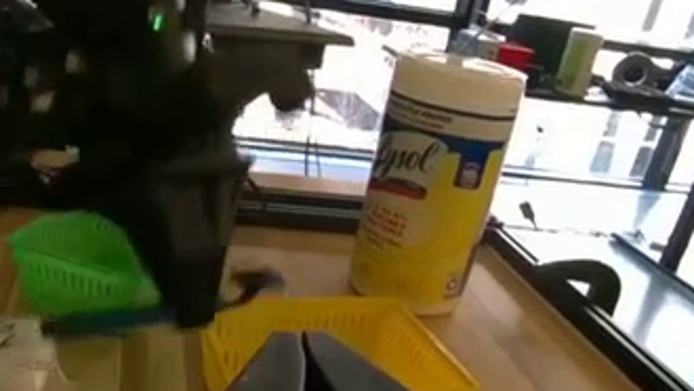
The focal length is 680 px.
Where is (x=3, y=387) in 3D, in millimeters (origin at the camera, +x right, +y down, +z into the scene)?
(-196, 110, 361)

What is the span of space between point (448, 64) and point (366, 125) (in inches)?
112.58

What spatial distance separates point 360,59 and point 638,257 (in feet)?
5.085

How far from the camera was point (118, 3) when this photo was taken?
28.5 centimetres

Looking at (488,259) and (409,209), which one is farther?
(488,259)

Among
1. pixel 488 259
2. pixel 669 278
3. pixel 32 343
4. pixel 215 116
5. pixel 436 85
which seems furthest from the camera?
pixel 669 278

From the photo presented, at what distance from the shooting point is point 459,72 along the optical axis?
0.543 metres

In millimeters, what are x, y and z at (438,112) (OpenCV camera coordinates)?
(67, -63, 544)

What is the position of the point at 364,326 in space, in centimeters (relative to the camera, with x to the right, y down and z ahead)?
(1.1, 9.3, 48.3)

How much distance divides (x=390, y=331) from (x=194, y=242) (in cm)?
21.6

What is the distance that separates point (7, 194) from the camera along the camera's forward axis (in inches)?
25.08

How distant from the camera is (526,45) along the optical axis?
255.7cm

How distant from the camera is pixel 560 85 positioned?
2453mm

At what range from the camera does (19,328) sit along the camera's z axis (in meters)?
0.402

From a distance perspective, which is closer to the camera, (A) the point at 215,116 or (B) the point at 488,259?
(A) the point at 215,116

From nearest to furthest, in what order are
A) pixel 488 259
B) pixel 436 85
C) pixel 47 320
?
1. pixel 47 320
2. pixel 436 85
3. pixel 488 259

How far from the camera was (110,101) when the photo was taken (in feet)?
0.950

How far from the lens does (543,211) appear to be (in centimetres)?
354.7

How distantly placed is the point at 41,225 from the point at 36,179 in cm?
18.3

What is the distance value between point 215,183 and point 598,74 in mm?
2617

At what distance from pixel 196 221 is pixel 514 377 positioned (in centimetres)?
33.0

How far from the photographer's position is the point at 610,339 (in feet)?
1.985
